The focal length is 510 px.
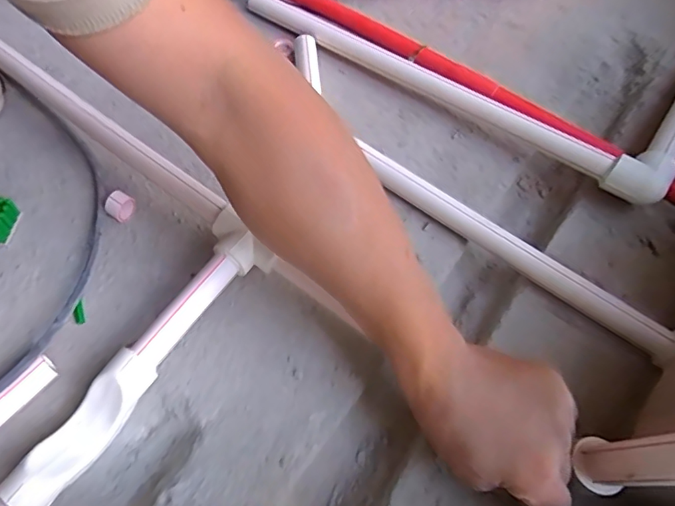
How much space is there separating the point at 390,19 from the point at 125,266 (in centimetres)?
44.1

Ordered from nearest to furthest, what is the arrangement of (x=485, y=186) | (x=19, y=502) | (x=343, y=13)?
(x=19, y=502)
(x=485, y=186)
(x=343, y=13)

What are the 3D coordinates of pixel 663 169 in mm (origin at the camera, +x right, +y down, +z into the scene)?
(291, -76, 497)

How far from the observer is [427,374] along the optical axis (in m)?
0.336

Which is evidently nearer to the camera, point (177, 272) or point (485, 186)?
point (177, 272)

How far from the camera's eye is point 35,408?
393 mm

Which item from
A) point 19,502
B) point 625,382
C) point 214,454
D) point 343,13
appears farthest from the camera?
point 343,13

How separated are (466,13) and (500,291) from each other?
0.365 metres

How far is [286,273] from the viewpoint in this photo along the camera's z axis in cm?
42.7

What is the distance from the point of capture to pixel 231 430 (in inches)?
16.00

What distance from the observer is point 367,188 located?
317mm

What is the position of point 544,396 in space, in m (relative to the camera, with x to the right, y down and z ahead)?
(0.128, 0.090, 0.345)

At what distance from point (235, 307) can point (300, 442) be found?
126 mm

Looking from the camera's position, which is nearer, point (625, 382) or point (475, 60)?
point (625, 382)

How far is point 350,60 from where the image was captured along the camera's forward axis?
1.918ft

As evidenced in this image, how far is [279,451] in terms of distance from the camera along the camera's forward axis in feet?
1.325

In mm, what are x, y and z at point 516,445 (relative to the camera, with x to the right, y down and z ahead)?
(104, 114, 323)

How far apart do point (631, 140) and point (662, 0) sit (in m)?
0.235

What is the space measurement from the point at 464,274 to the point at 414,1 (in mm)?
359

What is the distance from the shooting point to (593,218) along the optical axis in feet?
1.730

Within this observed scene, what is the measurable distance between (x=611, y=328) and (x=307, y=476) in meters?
0.282

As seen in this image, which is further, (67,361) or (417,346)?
(67,361)

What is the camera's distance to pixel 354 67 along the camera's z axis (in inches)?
23.18
